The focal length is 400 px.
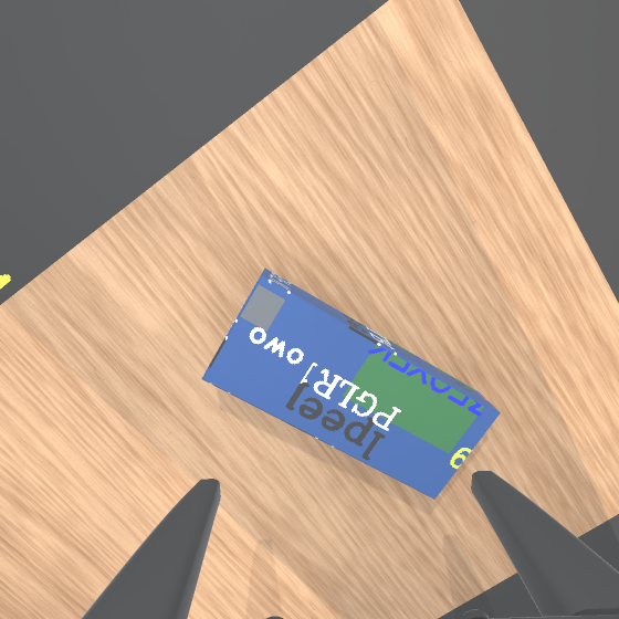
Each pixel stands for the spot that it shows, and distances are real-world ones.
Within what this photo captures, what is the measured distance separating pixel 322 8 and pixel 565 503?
24.2 centimetres

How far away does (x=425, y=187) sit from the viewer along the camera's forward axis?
0.160 metres

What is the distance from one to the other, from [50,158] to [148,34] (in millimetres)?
58

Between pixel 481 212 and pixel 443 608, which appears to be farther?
pixel 443 608

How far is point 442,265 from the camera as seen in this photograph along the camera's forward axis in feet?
0.549

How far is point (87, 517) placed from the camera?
0.189 metres

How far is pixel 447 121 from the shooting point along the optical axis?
0.154 metres

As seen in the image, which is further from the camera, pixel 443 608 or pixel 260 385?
pixel 443 608

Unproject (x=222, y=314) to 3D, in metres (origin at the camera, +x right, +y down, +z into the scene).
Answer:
(-0.036, 0.002, 0.169)

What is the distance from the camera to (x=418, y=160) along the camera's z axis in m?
0.157

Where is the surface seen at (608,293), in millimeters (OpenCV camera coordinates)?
(128, -7, 173)

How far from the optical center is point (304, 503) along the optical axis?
0.630 ft

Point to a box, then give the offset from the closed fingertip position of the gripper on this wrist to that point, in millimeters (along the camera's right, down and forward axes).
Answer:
(348, 386), offset (4, -22, 37)

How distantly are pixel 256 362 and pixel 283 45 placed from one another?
0.380 feet

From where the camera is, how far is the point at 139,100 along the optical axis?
148mm

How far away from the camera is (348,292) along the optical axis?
168 millimetres

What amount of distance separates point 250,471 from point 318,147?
144mm

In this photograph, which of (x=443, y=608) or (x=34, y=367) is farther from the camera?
(x=443, y=608)
